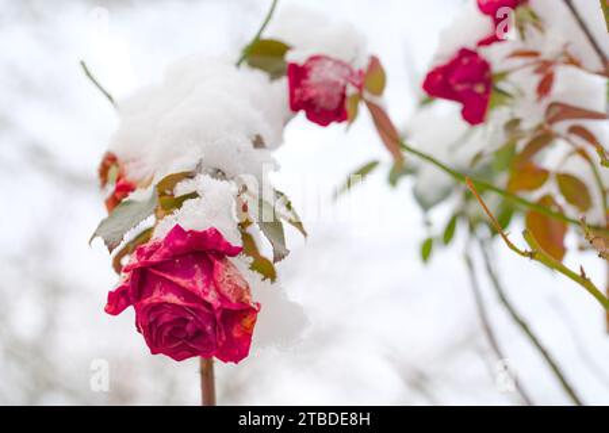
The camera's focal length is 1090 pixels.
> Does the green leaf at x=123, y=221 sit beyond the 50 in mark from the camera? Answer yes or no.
No
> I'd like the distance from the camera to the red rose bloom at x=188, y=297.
The red rose bloom at x=188, y=297 sits about 50.4 cm away.
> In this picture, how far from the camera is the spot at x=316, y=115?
The camera is 66.8 cm from the spot at x=316, y=115.
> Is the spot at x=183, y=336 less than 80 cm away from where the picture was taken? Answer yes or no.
Yes
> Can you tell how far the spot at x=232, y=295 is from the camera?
Its depth is about 50.9 cm.
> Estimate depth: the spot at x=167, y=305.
50.2 cm or so.
